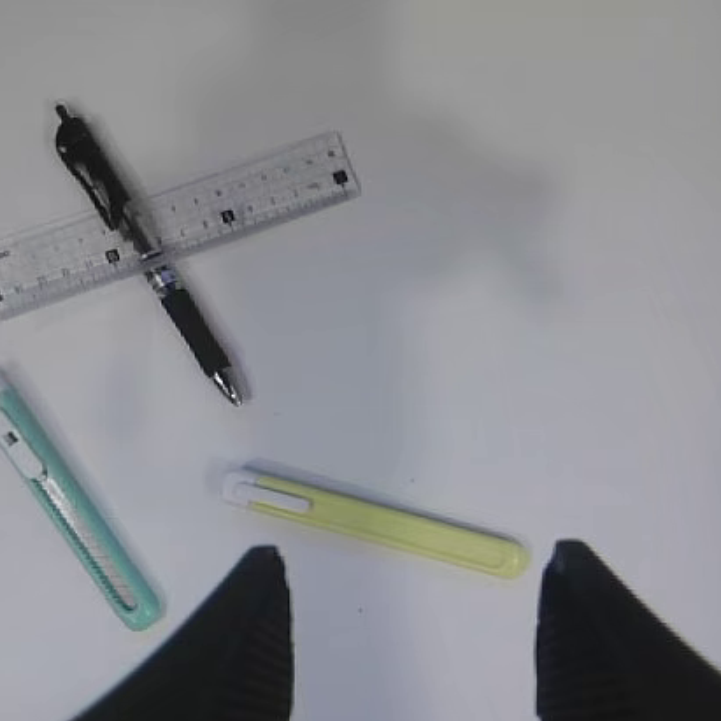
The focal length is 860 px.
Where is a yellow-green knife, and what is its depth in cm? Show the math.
Position in the image: (376, 521)
Edge pixels: (223, 481), (526, 563)
Size in pixels = √((526 − 223)² + (563 − 481)²) = 314 px
Real size ≈ 12.9 cm
Distance = focal length × real size / size in pixels = 860 × 12.9 / 314 = 35.3 cm
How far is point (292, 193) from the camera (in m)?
0.36
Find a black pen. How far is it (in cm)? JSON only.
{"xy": [148, 251], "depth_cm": 36.0}
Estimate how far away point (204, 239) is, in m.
0.36
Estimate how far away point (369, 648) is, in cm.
36.3
